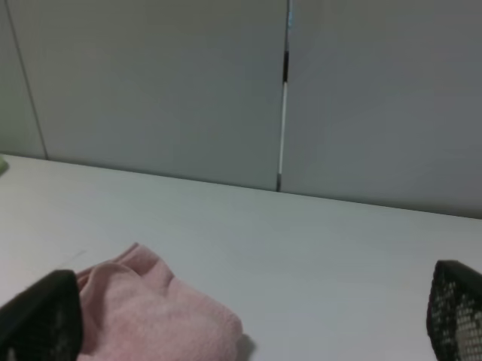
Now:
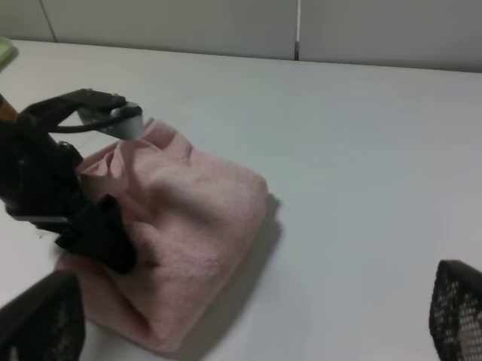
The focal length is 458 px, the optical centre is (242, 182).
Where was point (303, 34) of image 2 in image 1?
[285, 168]
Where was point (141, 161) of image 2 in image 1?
[116, 287]
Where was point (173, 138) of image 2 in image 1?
[154, 265]
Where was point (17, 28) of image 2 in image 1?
[11, 145]
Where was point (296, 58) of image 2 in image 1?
[278, 189]
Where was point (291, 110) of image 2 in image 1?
[272, 241]
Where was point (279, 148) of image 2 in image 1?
[258, 280]
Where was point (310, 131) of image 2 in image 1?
[290, 264]
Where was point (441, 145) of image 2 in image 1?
[418, 287]
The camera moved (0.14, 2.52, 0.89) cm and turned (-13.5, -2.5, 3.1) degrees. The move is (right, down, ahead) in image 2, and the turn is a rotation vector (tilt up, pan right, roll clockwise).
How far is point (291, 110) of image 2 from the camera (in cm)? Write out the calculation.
In image 1: (272, 241)
Lens distortion: small
Corrected for the turn = (272, 241) rotated by (13.5, 2.5, -3.1) degrees = (292, 130)
Shift in y = 130 − 110 = 20 px
Pixels from centre = 130 − 182 = -52 px
Depth = (focal length × move down − pixels from centre × move ahead) / shift = (458 × 2.52 − (-52) × 0.89) / 20 = (1154.16 − (-46.28)) / 20 = 1200.44 / 20 = 60.0 cm
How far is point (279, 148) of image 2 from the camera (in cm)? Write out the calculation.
In image 1: (258, 280)
Lens distortion: small
Corrected for the turn = (258, 280) rotated by (13.5, 2.5, -3.1) degrees = (280, 169)
Shift in y = 169 − 148 = 21 px
Pixels from centre = 169 − 182 = -13 px
Depth = (focal length × move down − pixels from centre × move ahead) / shift = (458 × 2.52 − (-13) × 0.89) / 21 = (1154.16 − (-11.57)) / 21 = 1165.73 / 21 = 55.5 cm
